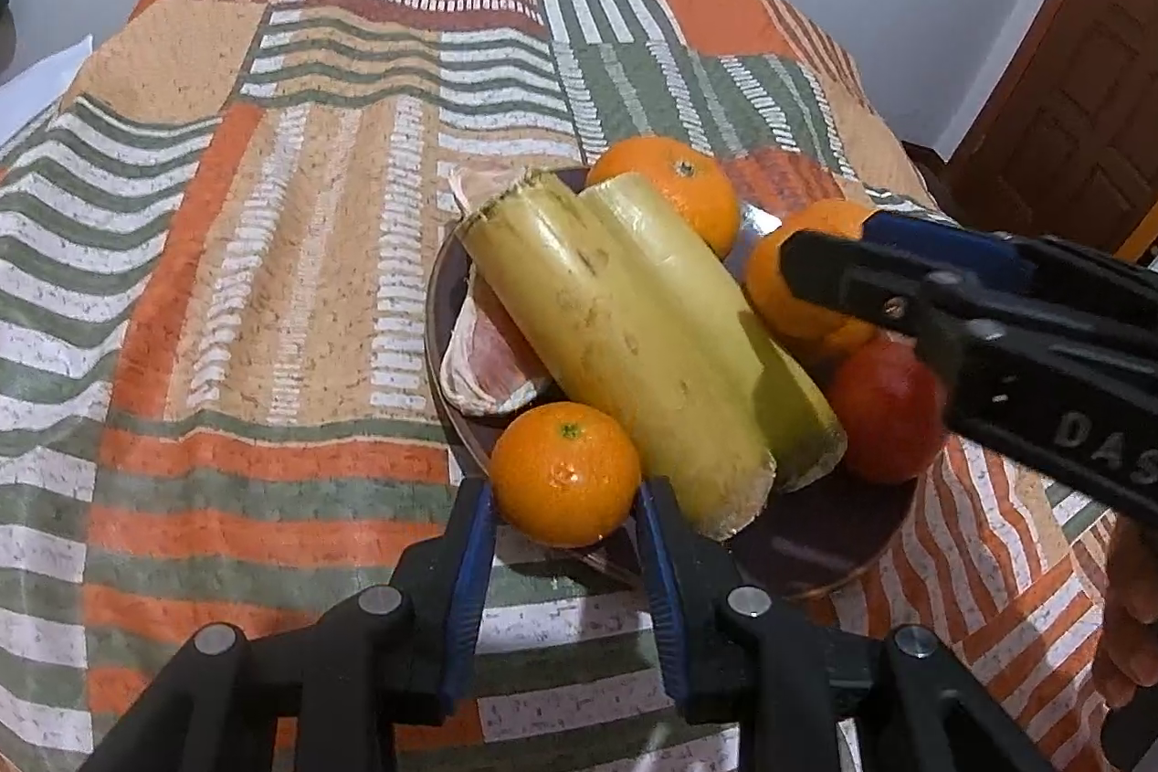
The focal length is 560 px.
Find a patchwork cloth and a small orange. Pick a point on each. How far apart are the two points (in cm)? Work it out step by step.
Patchwork cloth: at (136, 404), depth ~ 13.0 cm
Small orange: at (562, 466), depth ~ 11.4 cm
Difference in the image plane ~ 12.9 cm
Depth difference = 13.0 - 11.4 = 1.6 cm
Distance = sqrt(difference in the image plane**2 + depth difference**2) = sqrt(12.9**2 + 1.6**2) = 13.0 cm
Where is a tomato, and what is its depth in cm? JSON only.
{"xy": [887, 396], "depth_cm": 15.9}
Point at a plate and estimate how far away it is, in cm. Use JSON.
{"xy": [815, 536], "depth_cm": 16.1}
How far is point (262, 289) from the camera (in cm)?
16.9
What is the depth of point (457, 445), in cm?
16.1
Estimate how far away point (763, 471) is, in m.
0.14
